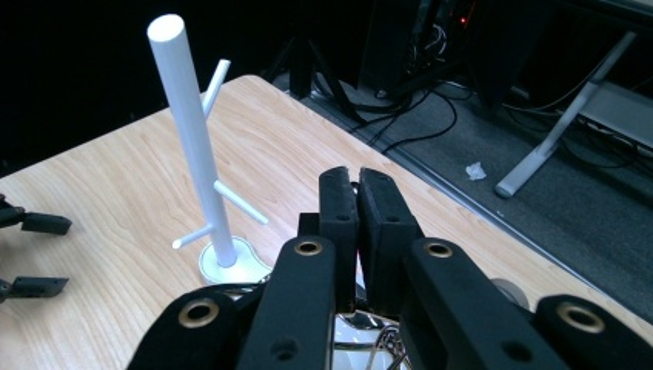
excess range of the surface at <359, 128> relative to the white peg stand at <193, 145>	1329 millimetres
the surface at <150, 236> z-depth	386 millimetres
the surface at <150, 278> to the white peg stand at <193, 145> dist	200 millimetres
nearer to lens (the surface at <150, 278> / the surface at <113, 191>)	the surface at <150, 278>
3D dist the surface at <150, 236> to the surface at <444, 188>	1178 millimetres
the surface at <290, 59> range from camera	1495 millimetres
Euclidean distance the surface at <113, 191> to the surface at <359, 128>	1241 millimetres
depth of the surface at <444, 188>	1347 millimetres
